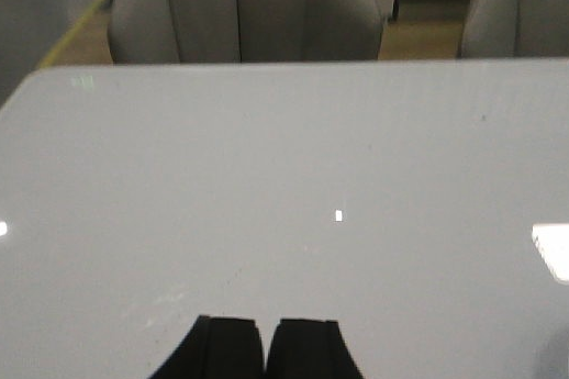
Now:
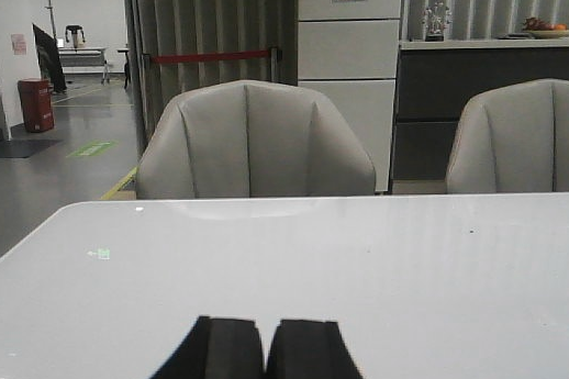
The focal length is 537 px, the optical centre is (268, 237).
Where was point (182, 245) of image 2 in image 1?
[166, 137]
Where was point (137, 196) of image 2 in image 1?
[113, 55]
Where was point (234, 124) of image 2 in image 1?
out of view
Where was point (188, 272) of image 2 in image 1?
[173, 177]
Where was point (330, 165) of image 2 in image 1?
[330, 16]
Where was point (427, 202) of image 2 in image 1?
[438, 74]
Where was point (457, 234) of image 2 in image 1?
[468, 122]
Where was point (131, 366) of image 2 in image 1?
[117, 307]
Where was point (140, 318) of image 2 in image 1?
[123, 241]
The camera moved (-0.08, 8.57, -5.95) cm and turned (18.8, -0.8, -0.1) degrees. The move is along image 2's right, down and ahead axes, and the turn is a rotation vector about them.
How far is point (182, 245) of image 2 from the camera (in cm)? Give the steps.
In image 1: (166, 137)
Lens distortion: small
Without the rotation = (166, 137) rotated by (-18.8, 0.8, 0.1) degrees = (174, 315)
Parallax in y = 315 - 245 = 70 px
Pixels from centre = 315 - 237 = 78 px
Depth = (focal length · move down - pixels from centre · move ahead) / parallax = (537 · 8.57 - 78 · (-5.95)) / 70 = (4602.09 - (-464.1)) / 70 = 5066.19 / 70 = 72.4 cm
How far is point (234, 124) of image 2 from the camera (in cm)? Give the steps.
In image 1: out of view, so can't triangulate
Depth ≈ 116.9 cm
